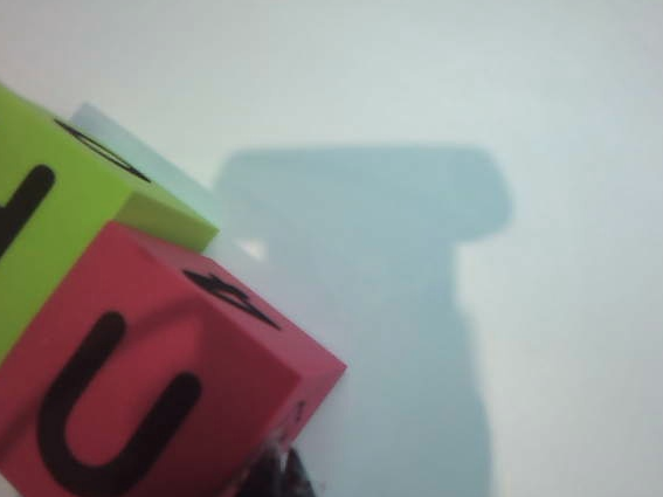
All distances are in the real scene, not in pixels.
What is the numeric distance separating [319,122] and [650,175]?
0.291 ft

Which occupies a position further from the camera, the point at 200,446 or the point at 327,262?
the point at 327,262

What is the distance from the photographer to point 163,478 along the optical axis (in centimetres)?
9.3

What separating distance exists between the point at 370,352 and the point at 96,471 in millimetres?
71

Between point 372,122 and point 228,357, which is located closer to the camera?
point 228,357

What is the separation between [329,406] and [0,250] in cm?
8.5

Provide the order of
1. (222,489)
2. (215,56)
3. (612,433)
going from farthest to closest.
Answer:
(215,56), (612,433), (222,489)

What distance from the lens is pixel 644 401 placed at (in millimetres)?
131

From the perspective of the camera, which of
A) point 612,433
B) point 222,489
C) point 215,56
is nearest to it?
point 222,489

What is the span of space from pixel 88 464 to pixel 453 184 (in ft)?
0.351

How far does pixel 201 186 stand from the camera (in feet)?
0.507

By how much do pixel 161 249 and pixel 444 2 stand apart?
0.345ft

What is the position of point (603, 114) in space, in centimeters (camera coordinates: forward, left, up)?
(14.2, -7.2, 3.6)

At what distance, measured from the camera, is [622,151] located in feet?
0.459

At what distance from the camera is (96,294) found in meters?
0.100

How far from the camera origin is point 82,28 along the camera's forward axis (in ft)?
0.547

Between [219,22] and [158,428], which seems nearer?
[158,428]

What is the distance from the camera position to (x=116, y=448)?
0.310ft

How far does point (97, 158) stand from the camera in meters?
0.109

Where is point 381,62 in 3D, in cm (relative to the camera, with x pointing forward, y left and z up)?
(15.2, -1.4, 5.3)

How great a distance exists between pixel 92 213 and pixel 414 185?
82 millimetres

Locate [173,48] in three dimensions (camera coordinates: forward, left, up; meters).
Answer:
(0.162, 0.048, 0.060)

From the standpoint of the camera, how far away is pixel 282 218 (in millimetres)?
150
